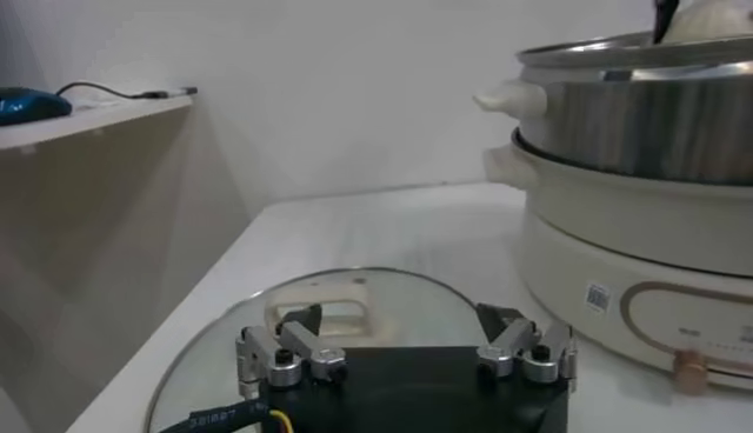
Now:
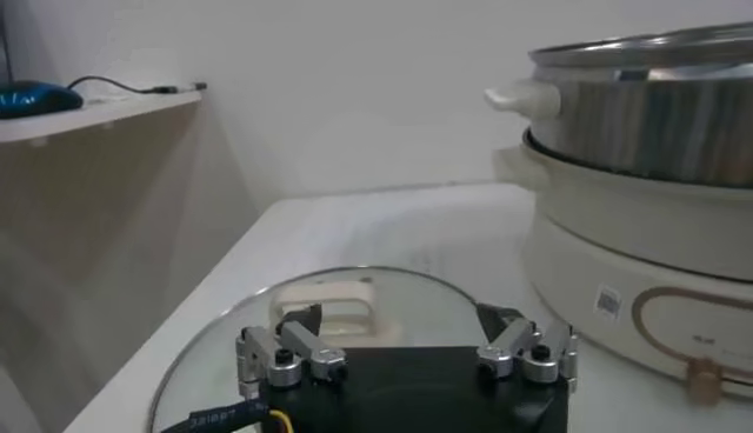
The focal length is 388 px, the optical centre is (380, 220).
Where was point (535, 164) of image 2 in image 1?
[524, 163]
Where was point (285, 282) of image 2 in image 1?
[280, 285]
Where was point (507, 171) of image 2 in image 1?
[497, 170]
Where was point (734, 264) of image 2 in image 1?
[716, 257]
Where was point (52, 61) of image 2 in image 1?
[40, 68]
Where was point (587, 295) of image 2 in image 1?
[577, 291]
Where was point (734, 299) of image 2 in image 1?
[717, 292]
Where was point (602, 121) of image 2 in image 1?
[588, 121]
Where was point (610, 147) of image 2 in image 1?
[595, 146]
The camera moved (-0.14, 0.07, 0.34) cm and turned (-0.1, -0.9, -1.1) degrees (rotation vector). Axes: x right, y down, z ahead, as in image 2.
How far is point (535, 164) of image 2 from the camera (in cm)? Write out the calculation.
Match in image 1: (524, 163)
Lens distortion: small
Without the rotation = (524, 163) rotated by (0.1, 0.9, 1.1) degrees = (532, 165)
Parallax in x = 532 - 535 = -3 px, too small to triangulate
Estimated depth ≈ 30.9 cm
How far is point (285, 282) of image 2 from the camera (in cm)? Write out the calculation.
Match in image 1: (280, 285)
Lens distortion: small
Without the rotation = (280, 285) rotated by (0.1, 0.9, 1.1) degrees = (285, 282)
Parallax in x = 285 - 285 = 0 px, too small to triangulate
Estimated depth ≈ 45.2 cm
